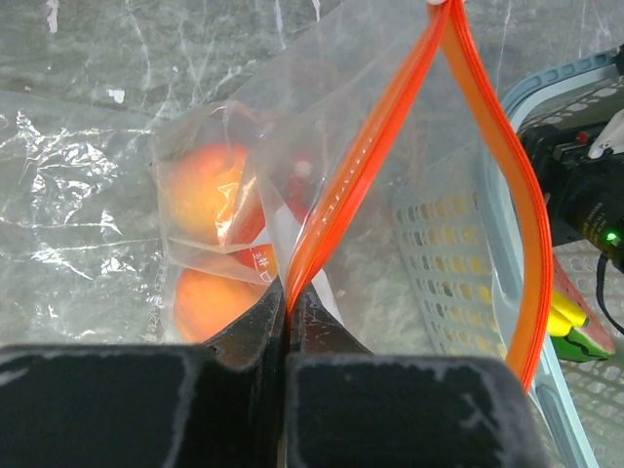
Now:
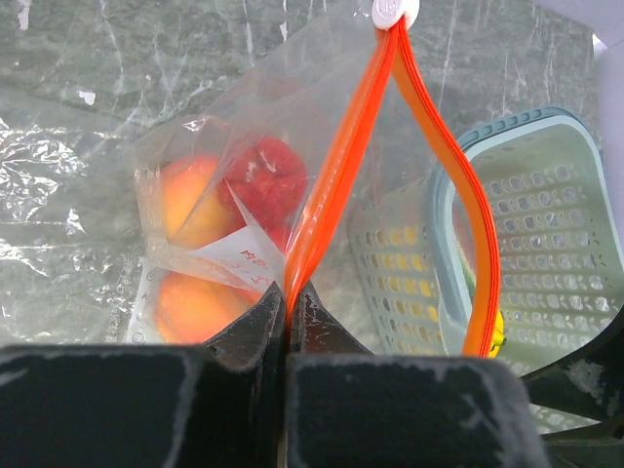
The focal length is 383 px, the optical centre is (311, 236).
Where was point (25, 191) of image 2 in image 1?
[61, 195]
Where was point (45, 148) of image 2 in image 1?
[75, 152]
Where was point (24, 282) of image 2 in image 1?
[68, 282]
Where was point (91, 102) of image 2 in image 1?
[120, 100]
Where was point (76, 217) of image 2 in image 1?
[110, 219]
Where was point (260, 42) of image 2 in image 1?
[291, 18]
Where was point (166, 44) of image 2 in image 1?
[192, 32]
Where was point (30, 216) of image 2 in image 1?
[68, 220]
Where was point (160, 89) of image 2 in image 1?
[188, 80]
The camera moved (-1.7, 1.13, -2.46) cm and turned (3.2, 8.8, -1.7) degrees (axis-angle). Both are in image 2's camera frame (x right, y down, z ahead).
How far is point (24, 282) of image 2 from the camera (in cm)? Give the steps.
Same point in image 1: (68, 282)
Lens distortion: small
Corrected for the turn = (68, 282) rotated by (-3.2, -8.8, 1.7) degrees = (-29, 302)
Shift in x = -29 - 24 = -53 px
Pixels from centre = -29 - 311 = -340 px
Depth = (focal length × move right - pixels from centre × move ahead) / shift = (383 × (-1.7) - (-340) × (-2.46)) / (-53) = (-651.1 - 836.4) / (-53) = -1487.5 / (-53) = 28.1 cm
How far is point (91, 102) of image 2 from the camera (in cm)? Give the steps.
Same point in image 1: (120, 100)
Lens distortion: small
Corrected for the turn = (120, 100) rotated by (-3.2, -8.8, 1.7) degrees = (49, 105)
Shift in x = 49 - 91 = -42 px
Pixels from centre = 49 - 311 = -262 px
Depth = (focal length × move right - pixels from centre × move ahead) / shift = (383 × (-1.7) - (-262) × (-2.46)) / (-42) = (-651.1 - 644.52) / (-42) = -1295.62 / (-42) = 30.8 cm
